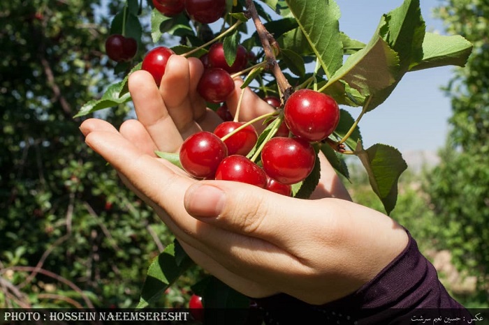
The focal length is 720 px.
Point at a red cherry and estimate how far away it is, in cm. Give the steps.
Pixel: (311, 114)
Opposite edges: (285, 104), (337, 124)
Span in the image = √((337 − 285)² + (124 − 104)²) = 56 px
Real span ≈ 2.2 cm
Depth = focal length × real span / span in the image = 720 × 2.2 / 56 = 28.3 cm
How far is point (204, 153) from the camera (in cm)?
29.5
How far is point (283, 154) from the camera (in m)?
0.285
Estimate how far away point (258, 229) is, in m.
0.280
